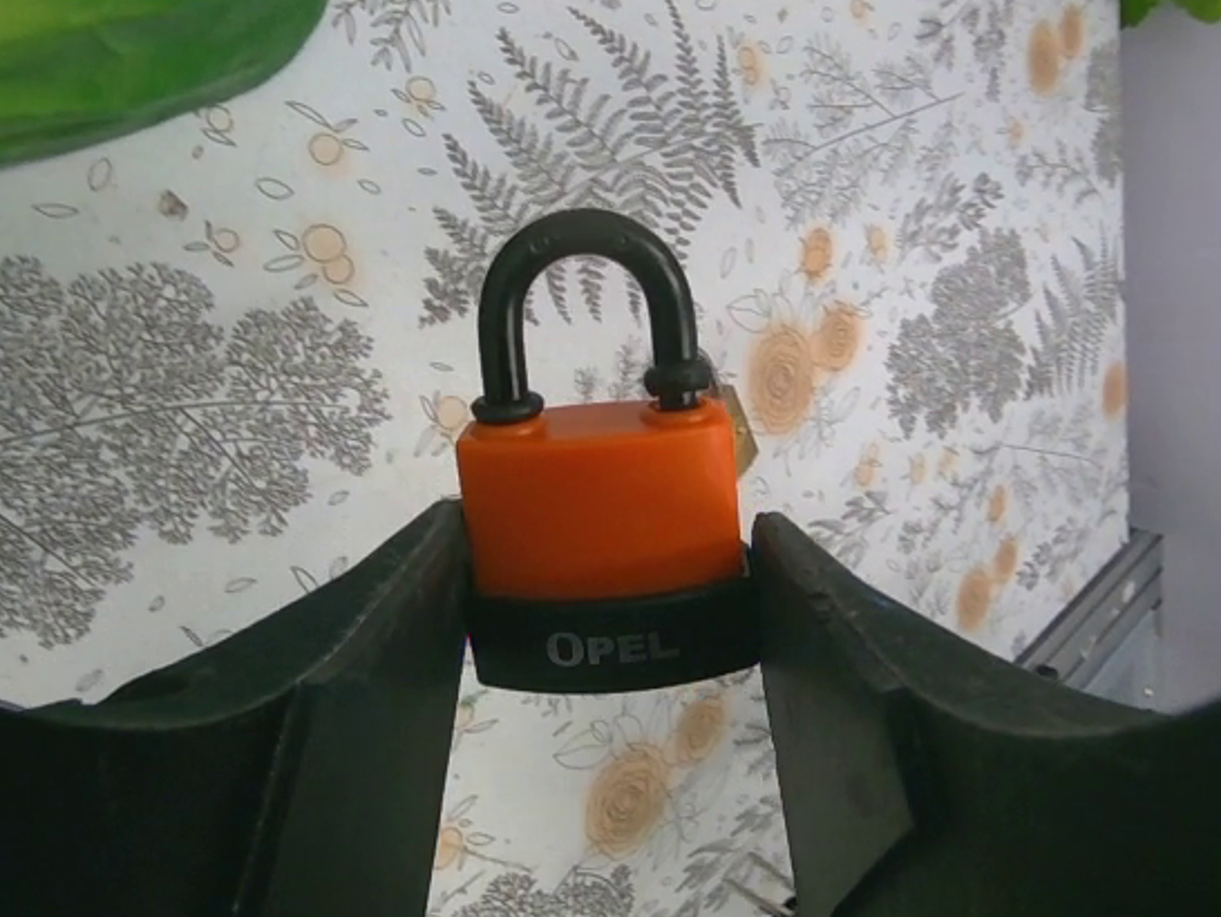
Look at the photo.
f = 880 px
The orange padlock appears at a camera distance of five inches.
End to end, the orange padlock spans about three inches.
